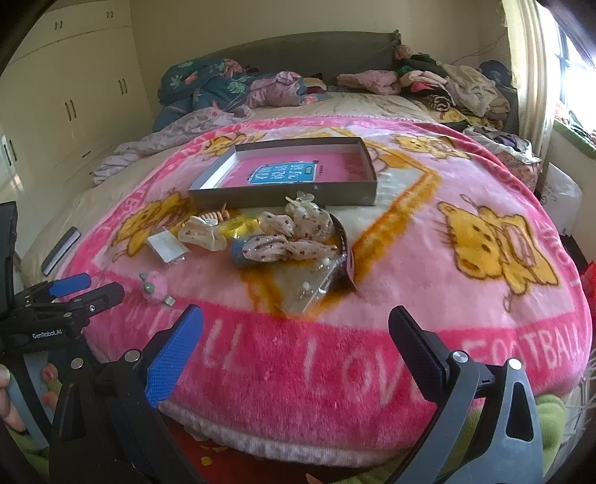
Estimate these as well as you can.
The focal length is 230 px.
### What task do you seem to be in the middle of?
Sorting small accessories into a box

### The spot at pixel (297, 405) is how far from the camera, in centimetres?
15.6 cm

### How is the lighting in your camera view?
Daylight from the right, with an overexposed window

### Next: the pink blanket at (447, 261) or the shallow grey box at (248, 197), which is closer to the camera?
the pink blanket

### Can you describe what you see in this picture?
A bed covered with a pink cartoon-print blanket holds an open shallow box and a pile of hair accessories, with gripper jaws in the foreground and clothes heaped at the far end.

### Give me the direct distance from the spot at pixel (207, 101) to the shallow grey box at (248, 197). [centimetres]
118.7 cm

